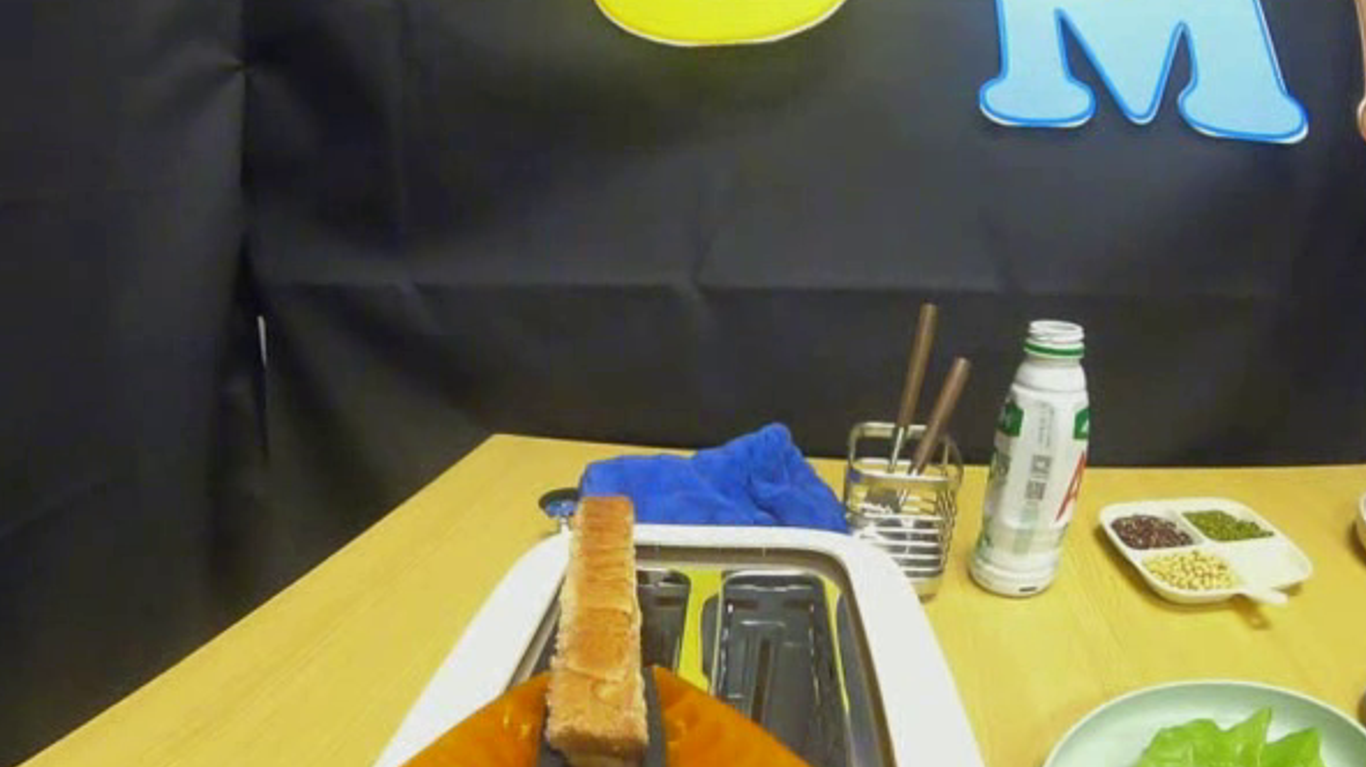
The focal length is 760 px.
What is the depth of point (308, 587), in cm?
49.6
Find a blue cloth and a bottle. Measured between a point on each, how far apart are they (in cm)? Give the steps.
Blue cloth: at (745, 483), depth ≈ 52.8 cm
Bottle: at (1043, 414), depth ≈ 42.6 cm
Difference across the image ≈ 18.8 cm
Depth difference = 52.8 - 42.6 = 10.2 cm
Total distance = √(difference across the image² + depth difference²) = √(18.8² + 10.2²) = 21.4 cm
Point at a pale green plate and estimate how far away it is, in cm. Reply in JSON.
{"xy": [1096, 754], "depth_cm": 27.3}
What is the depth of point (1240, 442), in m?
0.618
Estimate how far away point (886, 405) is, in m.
0.733
